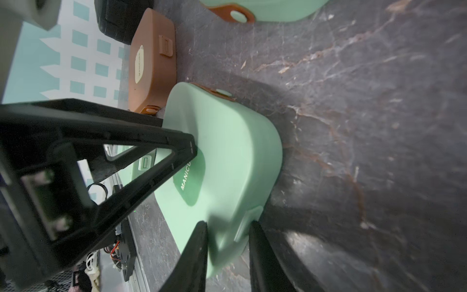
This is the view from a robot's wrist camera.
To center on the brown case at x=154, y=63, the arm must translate left.
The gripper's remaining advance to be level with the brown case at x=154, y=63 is 13.6cm.
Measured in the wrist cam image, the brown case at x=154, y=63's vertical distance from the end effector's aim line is 8.0cm up.
